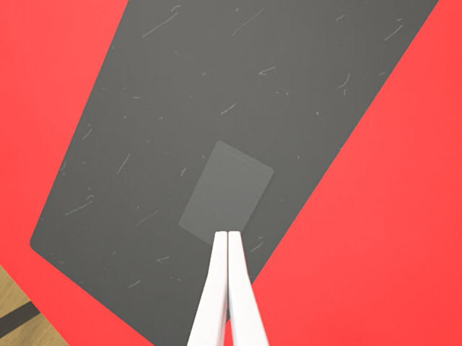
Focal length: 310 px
find the forward offset of the card from the fingertips along the approach axis -> Approx. 10.9 cm
Give the straight-line distance between the point at 189,138 and the tool tip. -> Approx. 13.7 cm
how far to the point at 414,114 from the fingertips -> Approx. 16.6 cm
Operator question: how far should I jog the arm left/right and up/down to center on the point at 137,108? -> Left 8.1 cm, up 3.8 cm
Determine if the end effector, advanced 30 cm along its pointing direction, would still be short of the point at 137,108. -> No
How far apart sideways are the gripper tips and the card, and in what direction? -> Left 0.2 cm
